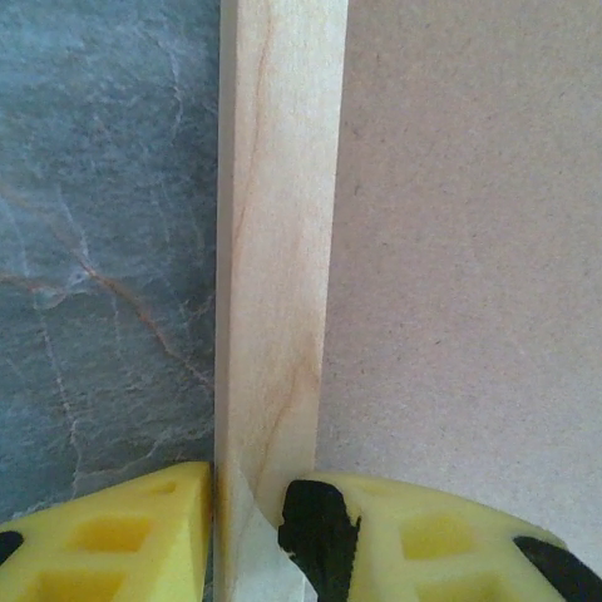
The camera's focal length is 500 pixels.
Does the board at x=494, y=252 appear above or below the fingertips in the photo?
Above

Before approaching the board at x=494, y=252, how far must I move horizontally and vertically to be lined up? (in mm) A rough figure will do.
Right by 44 mm and up by 39 mm

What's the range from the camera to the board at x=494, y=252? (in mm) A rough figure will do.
97 mm

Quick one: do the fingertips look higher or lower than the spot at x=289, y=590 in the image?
Higher

